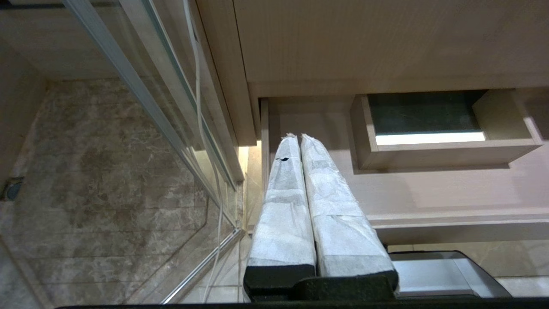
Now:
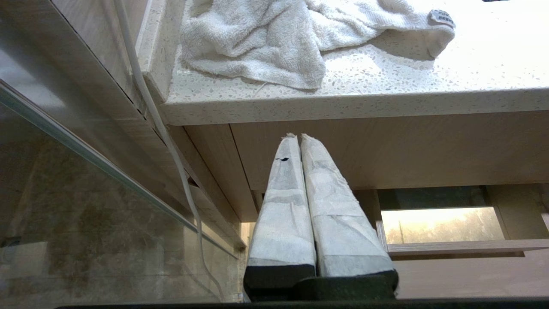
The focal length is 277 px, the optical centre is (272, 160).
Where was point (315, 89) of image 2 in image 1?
out of view
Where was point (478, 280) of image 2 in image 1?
[464, 190]
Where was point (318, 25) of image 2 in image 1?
out of view
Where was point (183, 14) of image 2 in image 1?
out of view
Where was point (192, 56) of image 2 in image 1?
out of view
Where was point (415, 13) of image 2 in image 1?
out of view
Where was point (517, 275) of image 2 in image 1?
[500, 186]
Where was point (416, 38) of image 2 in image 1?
out of view
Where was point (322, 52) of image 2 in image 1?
out of view
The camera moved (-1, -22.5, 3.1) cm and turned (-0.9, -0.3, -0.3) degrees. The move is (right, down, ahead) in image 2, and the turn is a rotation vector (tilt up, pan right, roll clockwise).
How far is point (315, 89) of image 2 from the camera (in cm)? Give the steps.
Same point in image 1: out of view, so can't triangulate
Estimated depth ≈ 25.6 cm
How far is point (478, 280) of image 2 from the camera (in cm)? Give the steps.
Same point in image 1: (464, 190)
Lens distortion: small
With the camera's turn undone = (464, 190) rotated by (0.9, 0.3, 0.3) degrees = (466, 187)
Parallax in y = 187 - 280 = -93 px
Pixels from centre = 187 - 160 = 27 px
Depth = (focal length · move down - pixels from centre · move ahead) / parallax = (277 · (-22.5) - 27 · 3.1) / (-93) = (-6232.5 - 83.7) / (-93) = -6316.2 / (-93) = 67.9 cm
